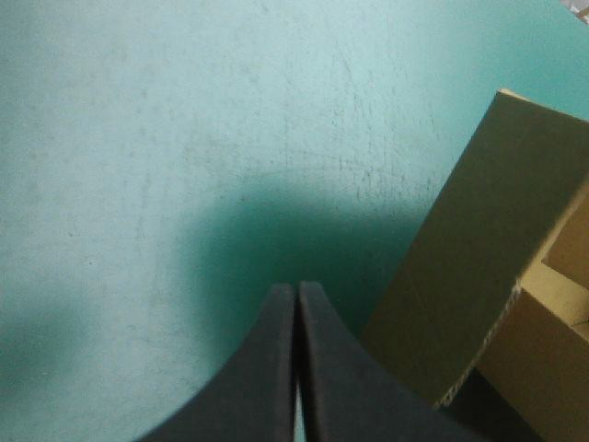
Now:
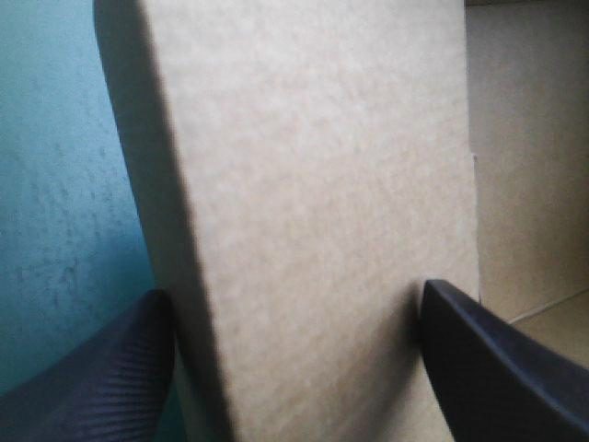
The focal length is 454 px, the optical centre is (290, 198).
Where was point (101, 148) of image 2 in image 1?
[381, 89]
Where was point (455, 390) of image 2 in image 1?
on the gripper
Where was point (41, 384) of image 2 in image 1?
on the gripper
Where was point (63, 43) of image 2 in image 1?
out of view
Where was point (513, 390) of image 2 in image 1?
on the gripper
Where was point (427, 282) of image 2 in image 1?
on the gripper
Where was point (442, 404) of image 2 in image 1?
on the gripper
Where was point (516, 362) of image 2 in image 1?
on the gripper
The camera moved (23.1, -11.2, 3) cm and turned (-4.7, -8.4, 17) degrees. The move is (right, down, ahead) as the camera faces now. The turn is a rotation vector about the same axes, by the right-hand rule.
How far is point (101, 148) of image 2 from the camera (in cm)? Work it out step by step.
In image 1: (381, 89)
Lens distortion: small
Corrected for the turn = (381, 89) rotated by (4.7, 8.4, -17) degrees = (411, 11)
Parallax in x = 411 - 101 = 310 px
Pixels from centre = 411 - 290 = 121 px
Depth = (focal length * move right - pixels from centre * move ahead) / parallax = (454 * 23.1 - 121 * 3) / 310 = (10487.4 - 363) / 310 = 10124.4 / 310 = 32.7 cm
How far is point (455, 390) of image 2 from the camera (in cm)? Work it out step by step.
In image 1: it moves with the camera, so can't triangulate
Depth ≈ 9.9 cm
